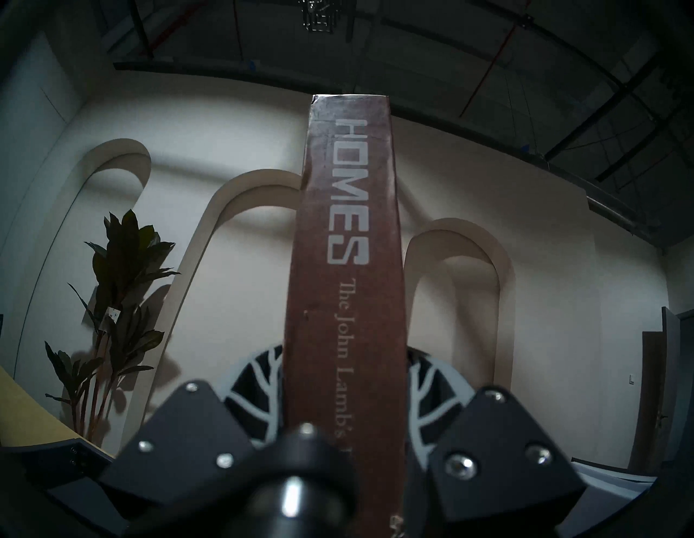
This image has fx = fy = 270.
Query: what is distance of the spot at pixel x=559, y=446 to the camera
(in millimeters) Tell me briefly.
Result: The distance from the camera to the spot at pixel x=559, y=446 is 1343 millimeters.
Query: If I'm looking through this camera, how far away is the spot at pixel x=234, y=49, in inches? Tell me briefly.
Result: Along the camera's viewing axis, the spot at pixel x=234, y=49 is 130.8 inches out.
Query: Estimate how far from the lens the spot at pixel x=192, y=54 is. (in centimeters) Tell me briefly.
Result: Relative to the camera, the spot at pixel x=192, y=54 sits at a depth of 335.6 centimeters.
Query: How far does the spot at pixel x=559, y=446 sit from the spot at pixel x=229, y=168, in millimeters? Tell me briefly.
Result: From the spot at pixel x=229, y=168 to the spot at pixel x=559, y=446 it is 2817 millimeters.
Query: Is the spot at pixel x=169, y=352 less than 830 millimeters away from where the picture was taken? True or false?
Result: false
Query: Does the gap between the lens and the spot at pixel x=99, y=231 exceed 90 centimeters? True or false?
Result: true
